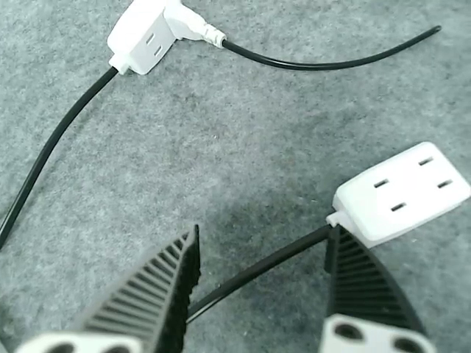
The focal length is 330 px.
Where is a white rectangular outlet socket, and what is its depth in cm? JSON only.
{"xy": [401, 193], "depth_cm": 13.1}
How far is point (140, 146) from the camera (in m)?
0.178
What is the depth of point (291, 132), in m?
0.161
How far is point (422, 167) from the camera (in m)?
0.132
